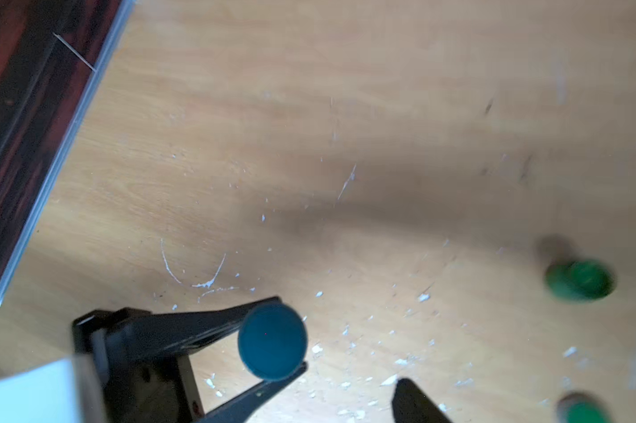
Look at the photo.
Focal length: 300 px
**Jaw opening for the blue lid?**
Approximately 3.1 cm.

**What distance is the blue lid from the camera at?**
13.3 cm, roughly.

